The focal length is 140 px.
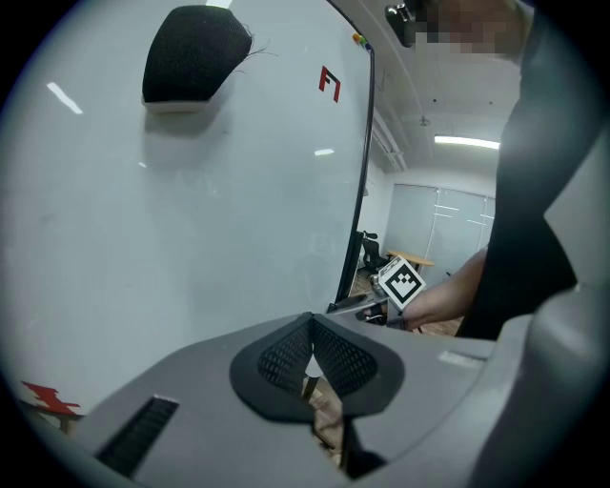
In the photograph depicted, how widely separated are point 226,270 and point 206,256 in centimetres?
2.7

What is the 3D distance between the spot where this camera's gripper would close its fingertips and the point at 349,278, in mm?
246

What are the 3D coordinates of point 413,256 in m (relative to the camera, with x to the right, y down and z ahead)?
(2.350, 0.304, 2.754)

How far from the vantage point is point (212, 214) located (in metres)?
0.120

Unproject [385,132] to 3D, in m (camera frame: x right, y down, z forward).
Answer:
(1.296, -1.837, 1.845)

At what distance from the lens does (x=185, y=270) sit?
0.113 m

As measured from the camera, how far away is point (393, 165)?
2.969 m

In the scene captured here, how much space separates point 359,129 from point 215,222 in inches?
12.35

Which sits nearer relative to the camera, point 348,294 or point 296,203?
point 296,203

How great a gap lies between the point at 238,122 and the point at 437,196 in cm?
403.7

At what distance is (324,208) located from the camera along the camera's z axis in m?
0.226

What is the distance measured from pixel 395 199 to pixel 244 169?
4.045 meters

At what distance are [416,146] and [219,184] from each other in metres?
4.394

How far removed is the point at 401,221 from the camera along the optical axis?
3.155 metres

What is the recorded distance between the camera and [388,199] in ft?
11.073

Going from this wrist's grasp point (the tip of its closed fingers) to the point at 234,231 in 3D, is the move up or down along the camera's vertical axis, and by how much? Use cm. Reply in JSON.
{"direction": "up", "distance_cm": 6.6}

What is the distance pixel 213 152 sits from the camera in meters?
0.104

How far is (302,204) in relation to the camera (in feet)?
0.633

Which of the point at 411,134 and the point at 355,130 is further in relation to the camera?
the point at 411,134

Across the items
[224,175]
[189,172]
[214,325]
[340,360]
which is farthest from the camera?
[214,325]

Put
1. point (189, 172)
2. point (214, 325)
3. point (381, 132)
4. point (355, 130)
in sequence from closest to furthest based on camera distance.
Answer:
point (189, 172), point (214, 325), point (355, 130), point (381, 132)

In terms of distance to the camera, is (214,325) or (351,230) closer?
(214,325)

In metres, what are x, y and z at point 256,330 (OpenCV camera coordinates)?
(-0.033, 0.058, 0.084)

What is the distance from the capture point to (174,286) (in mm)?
108

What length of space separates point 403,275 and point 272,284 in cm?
22.1

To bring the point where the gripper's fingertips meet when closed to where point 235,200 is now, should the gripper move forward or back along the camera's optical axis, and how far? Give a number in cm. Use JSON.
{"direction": "forward", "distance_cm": 2.2}

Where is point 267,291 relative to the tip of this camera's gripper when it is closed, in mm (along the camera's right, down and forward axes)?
(-62, 13, 79)
